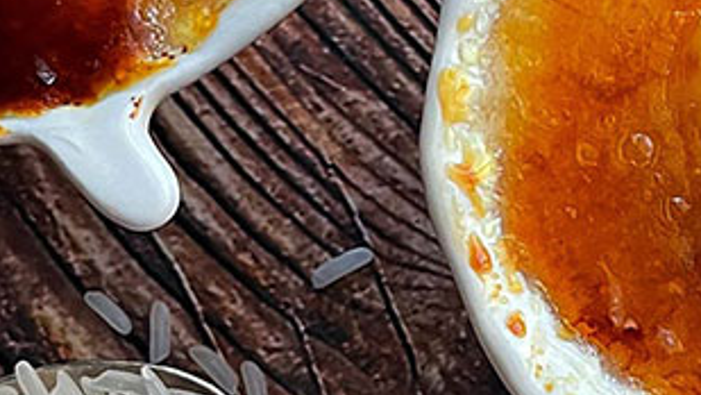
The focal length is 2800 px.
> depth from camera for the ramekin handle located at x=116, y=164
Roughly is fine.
12 inches
